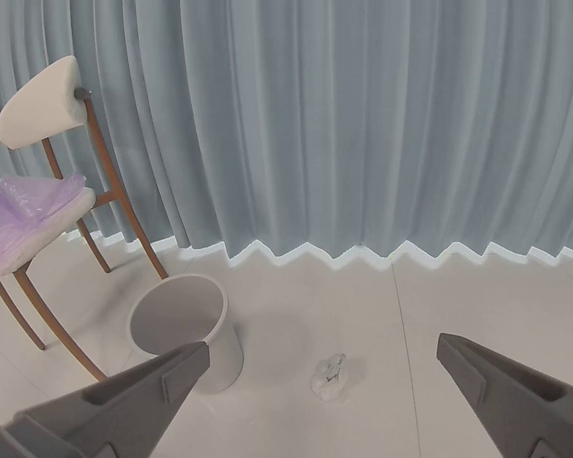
Input: Answer this for the image: pixel x=309, y=174 closer to the camera than pixel x=314, y=378? Answer yes or no.
Output: no
Input: Where along the depth axis is pixel x=283, y=245, counting from the camera, in metres?
Output: 0.938
Input: How distant is pixel x=314, y=378 from pixel x=168, y=99, in metres?
Output: 0.912
Input: Please report the distance between the lens and pixel x=213, y=313. Use metres.
Output: 0.636
Input: Camera-to-pixel x=310, y=321 range, in metres?
Output: 0.720
